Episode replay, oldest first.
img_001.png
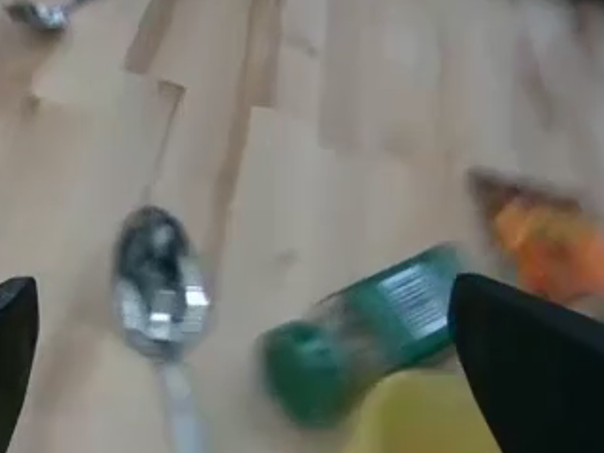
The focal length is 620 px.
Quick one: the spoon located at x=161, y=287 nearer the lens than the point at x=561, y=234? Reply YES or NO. YES
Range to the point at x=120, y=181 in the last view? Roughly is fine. 320 mm
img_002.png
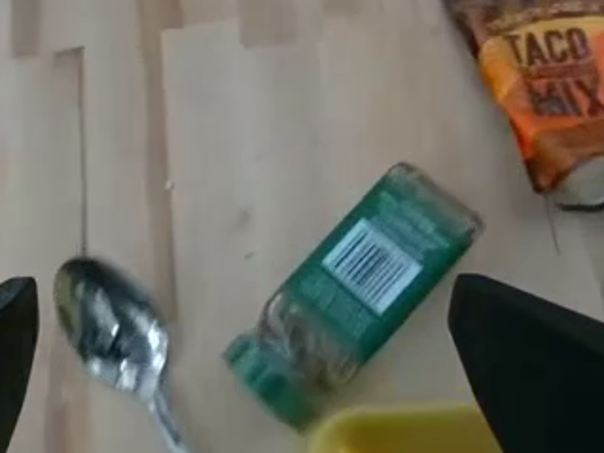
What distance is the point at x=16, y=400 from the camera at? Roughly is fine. 92 mm
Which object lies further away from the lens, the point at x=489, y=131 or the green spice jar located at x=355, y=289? the point at x=489, y=131
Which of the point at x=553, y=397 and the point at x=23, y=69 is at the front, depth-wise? the point at x=553, y=397
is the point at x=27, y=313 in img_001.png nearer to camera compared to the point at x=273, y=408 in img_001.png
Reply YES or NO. YES
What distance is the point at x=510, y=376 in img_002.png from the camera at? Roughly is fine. 99 mm
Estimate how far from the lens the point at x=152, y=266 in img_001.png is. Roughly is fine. 268 mm
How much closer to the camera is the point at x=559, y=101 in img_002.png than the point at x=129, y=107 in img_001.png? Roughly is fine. 74 mm
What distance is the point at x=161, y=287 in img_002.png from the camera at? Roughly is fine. 283 mm
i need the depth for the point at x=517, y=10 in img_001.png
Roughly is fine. 572 mm
